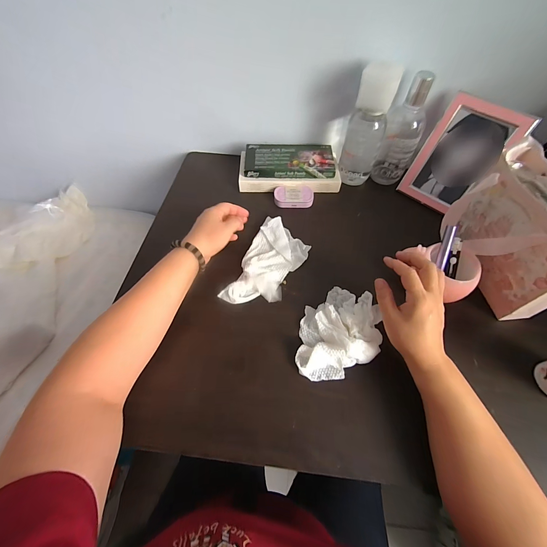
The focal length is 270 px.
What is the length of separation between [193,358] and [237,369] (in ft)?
0.213

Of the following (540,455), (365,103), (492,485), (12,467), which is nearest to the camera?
(12,467)

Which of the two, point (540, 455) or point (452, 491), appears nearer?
point (452, 491)

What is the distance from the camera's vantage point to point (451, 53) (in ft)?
1.585

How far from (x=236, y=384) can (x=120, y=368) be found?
14.6 cm

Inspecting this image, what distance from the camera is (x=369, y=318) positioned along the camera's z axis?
0.379 meters

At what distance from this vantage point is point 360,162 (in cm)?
53.9

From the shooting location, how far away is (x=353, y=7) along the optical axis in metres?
0.522

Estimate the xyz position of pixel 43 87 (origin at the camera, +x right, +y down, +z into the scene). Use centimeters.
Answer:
(-92.4, -74.5, 109.3)

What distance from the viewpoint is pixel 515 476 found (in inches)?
10.20

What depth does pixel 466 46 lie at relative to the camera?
0.468 meters

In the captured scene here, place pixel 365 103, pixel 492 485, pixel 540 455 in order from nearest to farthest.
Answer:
pixel 492 485 < pixel 540 455 < pixel 365 103

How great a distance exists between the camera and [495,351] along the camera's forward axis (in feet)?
1.317

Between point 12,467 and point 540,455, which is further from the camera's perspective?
point 540,455

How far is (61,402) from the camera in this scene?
24.5 cm

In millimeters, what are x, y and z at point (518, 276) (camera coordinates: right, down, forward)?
(345, 5, 373)

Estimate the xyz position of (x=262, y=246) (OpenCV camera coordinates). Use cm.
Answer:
(-1.9, -4.9, 48.9)

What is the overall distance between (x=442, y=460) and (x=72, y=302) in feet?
2.424

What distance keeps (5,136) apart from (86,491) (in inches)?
57.71

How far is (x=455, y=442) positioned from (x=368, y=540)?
1.011 feet

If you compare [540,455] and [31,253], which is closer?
[540,455]

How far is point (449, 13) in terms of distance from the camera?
0.456 m

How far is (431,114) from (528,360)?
18.01 inches
